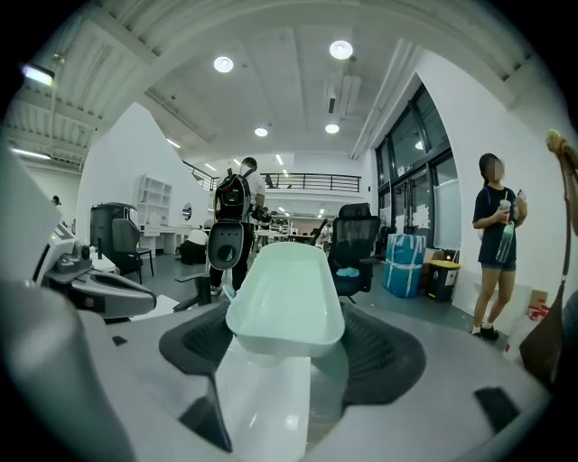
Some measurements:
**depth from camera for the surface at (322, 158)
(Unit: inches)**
213.5 in

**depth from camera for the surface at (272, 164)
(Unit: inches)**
227.4 in

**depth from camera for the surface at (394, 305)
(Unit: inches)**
51.8 in

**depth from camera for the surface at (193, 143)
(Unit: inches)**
200.6 in

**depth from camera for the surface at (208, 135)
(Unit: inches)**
189.9 in

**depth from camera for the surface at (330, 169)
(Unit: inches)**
213.4 in

